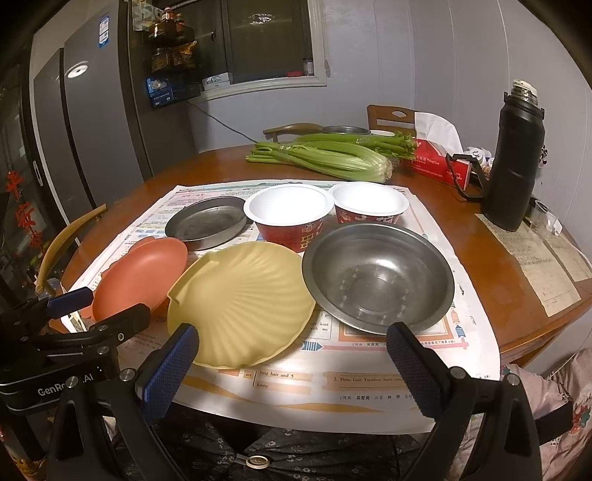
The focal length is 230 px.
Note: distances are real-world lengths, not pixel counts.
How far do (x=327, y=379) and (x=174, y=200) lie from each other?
1.531 ft

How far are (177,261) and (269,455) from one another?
263mm

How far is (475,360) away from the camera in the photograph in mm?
143

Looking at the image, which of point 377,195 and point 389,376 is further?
point 377,195

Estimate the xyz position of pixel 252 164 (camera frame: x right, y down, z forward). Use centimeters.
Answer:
(-11.8, -21.0, 60.2)

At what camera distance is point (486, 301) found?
195mm

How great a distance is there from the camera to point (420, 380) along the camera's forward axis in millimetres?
66

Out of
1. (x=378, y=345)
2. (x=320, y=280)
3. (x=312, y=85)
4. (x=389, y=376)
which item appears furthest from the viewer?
(x=312, y=85)

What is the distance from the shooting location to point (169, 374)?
0.068m

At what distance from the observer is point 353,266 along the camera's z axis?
0.252m

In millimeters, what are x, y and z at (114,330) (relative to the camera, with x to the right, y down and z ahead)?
(-107, 50, 95)

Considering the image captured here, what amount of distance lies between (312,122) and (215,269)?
141.2 cm

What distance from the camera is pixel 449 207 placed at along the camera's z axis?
371 mm

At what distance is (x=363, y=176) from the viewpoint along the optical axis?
440 millimetres

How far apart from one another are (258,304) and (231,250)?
7.5 cm

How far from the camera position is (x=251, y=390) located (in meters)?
0.150

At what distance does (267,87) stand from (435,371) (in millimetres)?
1581

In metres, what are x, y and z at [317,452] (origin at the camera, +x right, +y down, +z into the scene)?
(0.026, 0.242, 0.178)

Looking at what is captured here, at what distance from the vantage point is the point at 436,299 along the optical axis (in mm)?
176

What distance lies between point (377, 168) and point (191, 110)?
4.747ft

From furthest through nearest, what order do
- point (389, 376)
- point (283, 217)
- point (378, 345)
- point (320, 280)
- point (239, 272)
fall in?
1. point (283, 217)
2. point (239, 272)
3. point (320, 280)
4. point (378, 345)
5. point (389, 376)
